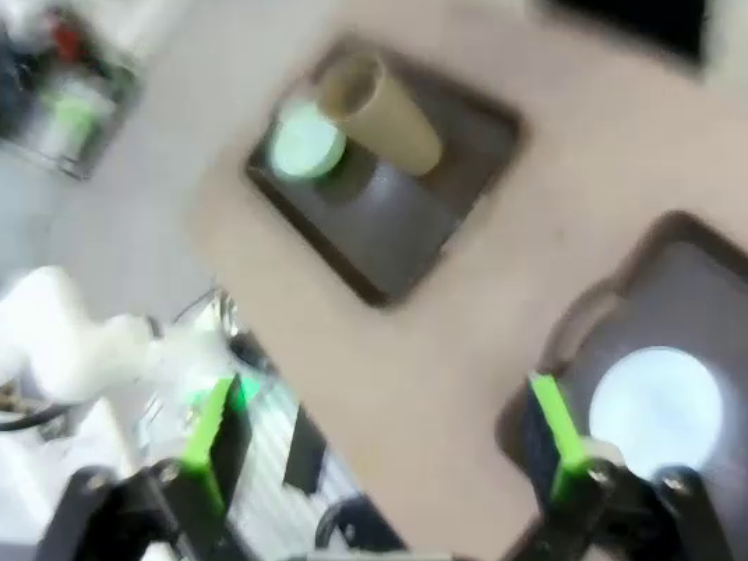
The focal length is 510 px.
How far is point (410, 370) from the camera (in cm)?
55.0
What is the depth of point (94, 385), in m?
0.62
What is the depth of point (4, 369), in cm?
57.8
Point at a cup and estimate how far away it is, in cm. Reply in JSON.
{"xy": [385, 127], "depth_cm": 51.6}
